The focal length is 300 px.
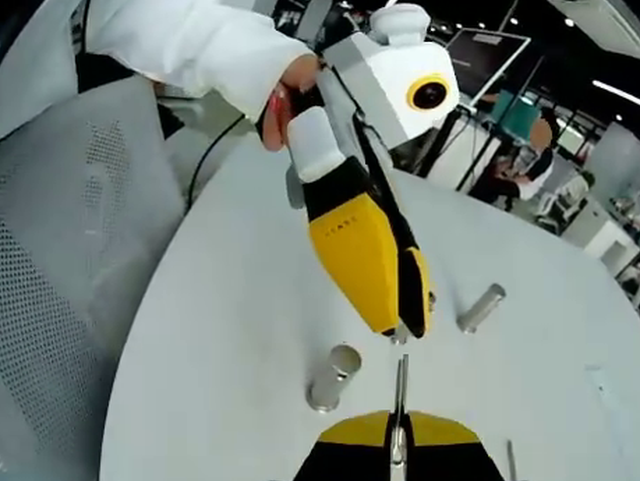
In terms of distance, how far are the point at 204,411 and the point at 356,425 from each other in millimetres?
135

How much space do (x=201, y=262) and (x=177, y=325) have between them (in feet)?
0.24

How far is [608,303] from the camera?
0.47 m

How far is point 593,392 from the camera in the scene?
240mm

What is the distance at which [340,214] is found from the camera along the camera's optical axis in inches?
4.15

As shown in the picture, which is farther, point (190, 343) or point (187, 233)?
point (187, 233)

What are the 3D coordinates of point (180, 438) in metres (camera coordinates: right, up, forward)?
(-0.102, -0.122, 0.148)

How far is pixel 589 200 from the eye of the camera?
91.02 inches

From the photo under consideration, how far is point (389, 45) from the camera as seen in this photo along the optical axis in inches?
5.89

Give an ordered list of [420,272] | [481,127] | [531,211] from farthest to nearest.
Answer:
[531,211] > [481,127] > [420,272]

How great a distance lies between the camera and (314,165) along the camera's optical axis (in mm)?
113

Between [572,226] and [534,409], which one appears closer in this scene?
[534,409]

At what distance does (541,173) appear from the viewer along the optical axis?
71.32 inches

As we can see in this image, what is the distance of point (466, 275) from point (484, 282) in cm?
3.3

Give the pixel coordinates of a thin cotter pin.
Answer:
(396, 385)

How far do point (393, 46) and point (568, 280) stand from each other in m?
0.62

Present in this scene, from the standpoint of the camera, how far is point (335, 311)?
0.27m

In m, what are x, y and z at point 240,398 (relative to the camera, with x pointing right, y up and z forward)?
(-0.062, -0.107, 0.184)
